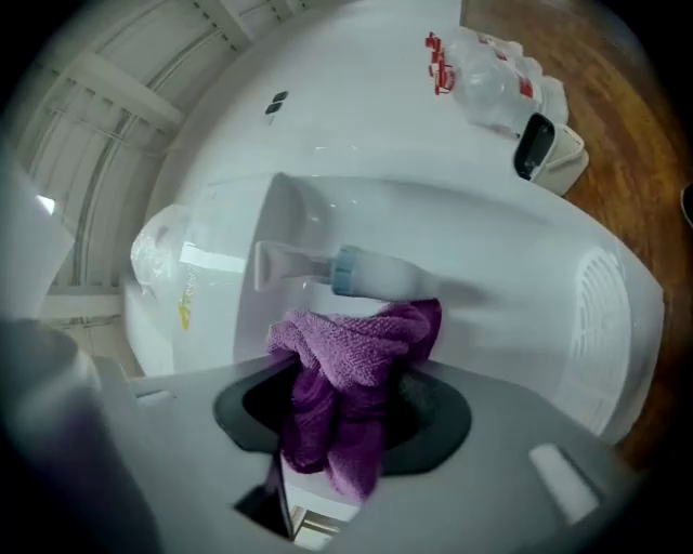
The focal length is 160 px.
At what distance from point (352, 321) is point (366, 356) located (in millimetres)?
20

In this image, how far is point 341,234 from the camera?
10.6 cm

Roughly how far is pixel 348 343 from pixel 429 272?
6.3cm

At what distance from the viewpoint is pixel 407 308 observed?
93mm

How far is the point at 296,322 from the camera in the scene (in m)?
0.10

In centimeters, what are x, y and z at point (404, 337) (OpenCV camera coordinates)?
(3.4, 3.6, 8.6)

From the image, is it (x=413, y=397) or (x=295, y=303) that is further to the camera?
(x=295, y=303)

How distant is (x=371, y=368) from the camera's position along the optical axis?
0.08m

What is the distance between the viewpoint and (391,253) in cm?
9.8

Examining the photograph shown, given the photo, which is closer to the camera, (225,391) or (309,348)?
(225,391)

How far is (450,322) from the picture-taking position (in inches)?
3.41

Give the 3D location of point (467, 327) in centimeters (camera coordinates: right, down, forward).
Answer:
(7.6, 3.3, 8.4)

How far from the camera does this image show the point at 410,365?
77 millimetres

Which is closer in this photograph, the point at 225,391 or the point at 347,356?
the point at 225,391

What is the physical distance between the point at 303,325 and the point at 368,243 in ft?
0.21

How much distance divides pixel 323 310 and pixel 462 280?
3.60 inches

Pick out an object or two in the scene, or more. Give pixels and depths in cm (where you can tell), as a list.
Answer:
- tap (364, 269)
- purple cloth (350, 363): 7.8 cm

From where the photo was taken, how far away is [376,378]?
0.08 m
